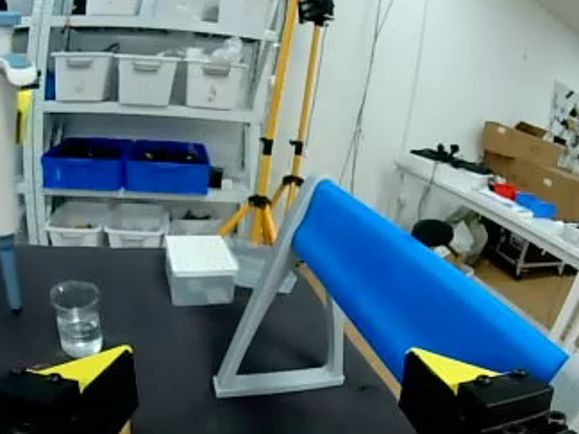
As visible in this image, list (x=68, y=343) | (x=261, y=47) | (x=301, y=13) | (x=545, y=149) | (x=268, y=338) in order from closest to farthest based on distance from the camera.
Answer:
1. (x=68, y=343)
2. (x=268, y=338)
3. (x=301, y=13)
4. (x=261, y=47)
5. (x=545, y=149)

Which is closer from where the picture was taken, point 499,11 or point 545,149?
point 499,11

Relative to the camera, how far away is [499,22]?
272.3cm

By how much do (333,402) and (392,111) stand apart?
2.586 m

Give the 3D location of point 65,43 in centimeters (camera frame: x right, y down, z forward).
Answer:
(-121.7, -96.1, 164.5)

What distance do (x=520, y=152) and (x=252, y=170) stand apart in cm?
228.8

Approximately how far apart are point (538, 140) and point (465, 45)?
3.577ft

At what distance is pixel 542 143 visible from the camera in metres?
2.895

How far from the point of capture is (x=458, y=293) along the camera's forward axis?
176mm

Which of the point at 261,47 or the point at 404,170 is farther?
the point at 404,170

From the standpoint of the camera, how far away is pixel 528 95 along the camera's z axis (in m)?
3.117

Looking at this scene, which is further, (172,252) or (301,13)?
(301,13)

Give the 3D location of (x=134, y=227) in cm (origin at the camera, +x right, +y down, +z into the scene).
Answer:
(-86.4, 5.8, 199.1)

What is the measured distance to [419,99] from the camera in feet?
8.949

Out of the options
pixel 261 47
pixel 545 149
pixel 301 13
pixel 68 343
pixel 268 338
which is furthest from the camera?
pixel 545 149

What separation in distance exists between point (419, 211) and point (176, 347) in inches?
106.84

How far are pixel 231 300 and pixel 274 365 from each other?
156 millimetres

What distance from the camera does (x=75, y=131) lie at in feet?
6.622

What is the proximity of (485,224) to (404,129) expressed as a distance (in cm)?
115.5

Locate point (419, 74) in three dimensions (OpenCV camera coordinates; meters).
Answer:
(1.008, -1.102, 2.653)

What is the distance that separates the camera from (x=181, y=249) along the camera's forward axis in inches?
24.14

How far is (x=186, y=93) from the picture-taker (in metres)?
1.661

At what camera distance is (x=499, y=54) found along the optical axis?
9.318 ft
